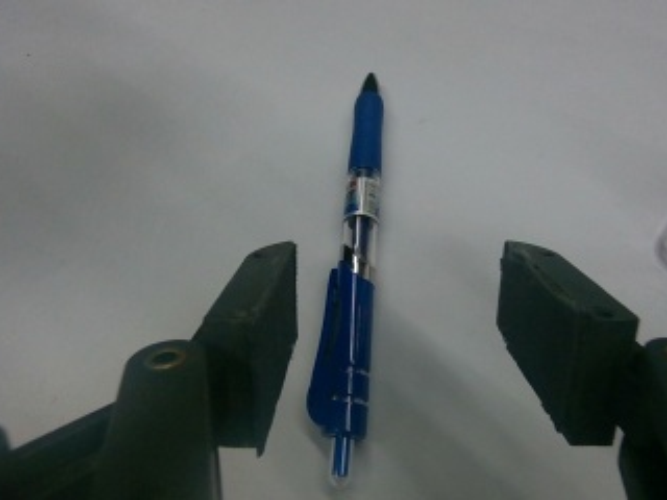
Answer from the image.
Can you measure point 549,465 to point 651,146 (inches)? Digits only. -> 4.7
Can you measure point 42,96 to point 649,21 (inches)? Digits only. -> 10.9
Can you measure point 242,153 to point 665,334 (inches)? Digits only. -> 6.2
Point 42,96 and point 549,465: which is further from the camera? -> point 42,96
